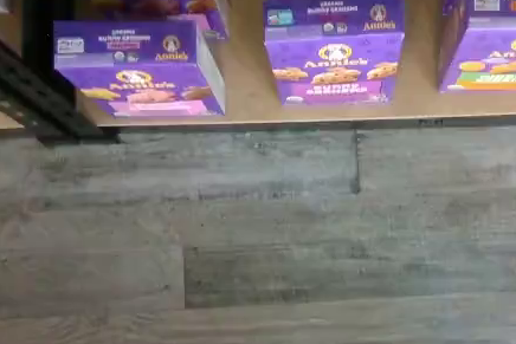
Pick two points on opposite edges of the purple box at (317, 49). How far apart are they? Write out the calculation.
Actual size ≈ 13.7 cm
Edges: (268, 51), (401, 47)
Apparent size = √((401 − 268)² + (51 − 47)²) = 133 px
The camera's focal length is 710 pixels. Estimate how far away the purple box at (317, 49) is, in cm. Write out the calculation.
Depth = focal length × actual size ÷ apparent size = 710 × 13.7 ÷ 133 = 73.1 cm
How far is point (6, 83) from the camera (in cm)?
74.5
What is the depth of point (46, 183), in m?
0.961
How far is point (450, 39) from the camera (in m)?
0.808
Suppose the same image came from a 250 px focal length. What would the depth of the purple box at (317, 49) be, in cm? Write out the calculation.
Depth = focal length × actual size ÷ apparent size = 250 × 13.7 ÷ 133 = 25.8 cm
